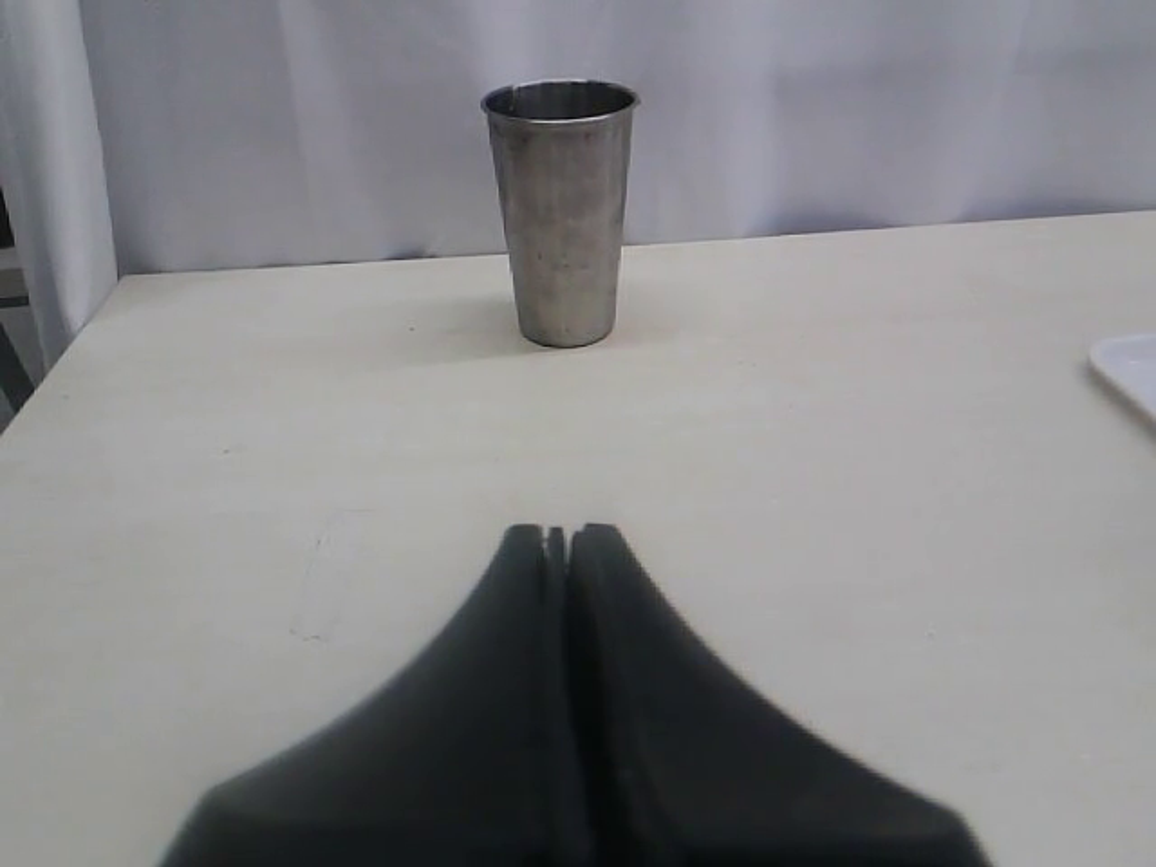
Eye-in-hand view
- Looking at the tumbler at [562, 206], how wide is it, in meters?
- 0.071 m
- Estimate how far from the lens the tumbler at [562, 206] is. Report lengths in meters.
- 0.493 m
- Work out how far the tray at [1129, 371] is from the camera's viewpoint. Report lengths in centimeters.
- 50.2 cm
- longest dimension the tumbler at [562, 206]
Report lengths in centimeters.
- 16.0 cm
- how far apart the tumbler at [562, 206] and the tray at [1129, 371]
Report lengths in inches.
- 13.0 in
